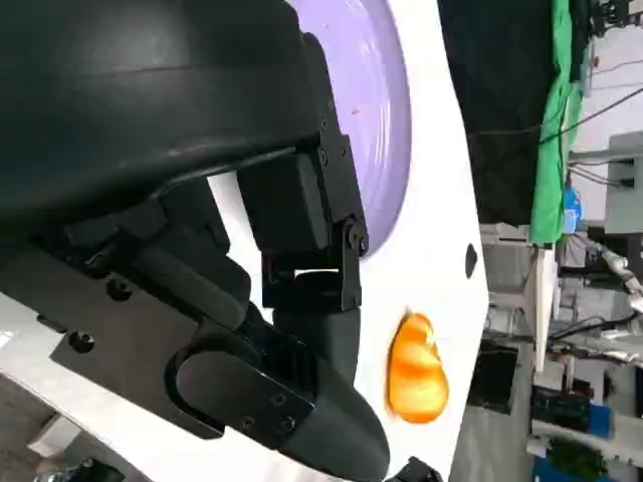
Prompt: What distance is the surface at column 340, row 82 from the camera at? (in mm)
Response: 277 mm

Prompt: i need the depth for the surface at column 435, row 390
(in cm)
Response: 38.9 cm

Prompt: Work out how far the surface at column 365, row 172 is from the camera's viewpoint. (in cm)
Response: 31.2 cm

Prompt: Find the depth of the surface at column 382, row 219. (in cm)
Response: 32.0 cm

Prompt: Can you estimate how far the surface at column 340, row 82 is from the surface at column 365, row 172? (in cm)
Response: 7.0 cm

